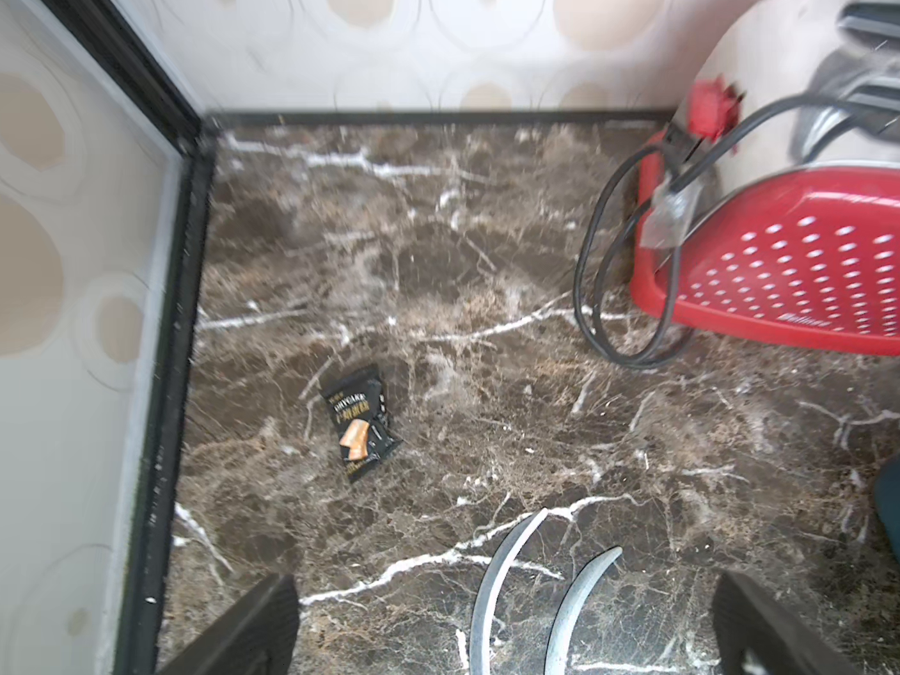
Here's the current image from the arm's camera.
### Robot, how far are your fingertips from the small black snack packet @ [359, 428]?
[a] 28.3 centimetres [b] 13.0 centimetres
a

